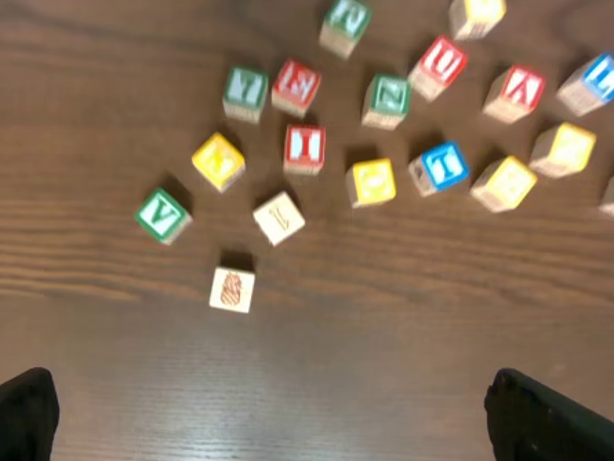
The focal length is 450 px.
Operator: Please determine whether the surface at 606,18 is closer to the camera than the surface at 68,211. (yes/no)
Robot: No.
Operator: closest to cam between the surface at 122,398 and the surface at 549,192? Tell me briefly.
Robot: Closer: the surface at 122,398
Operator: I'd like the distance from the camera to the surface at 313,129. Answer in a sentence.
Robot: Its depth is about 35.3 cm.
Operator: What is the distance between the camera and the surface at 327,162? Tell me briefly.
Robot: About 38.3 cm from the camera.
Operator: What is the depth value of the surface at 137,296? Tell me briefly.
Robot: Looks like 35.6 cm.
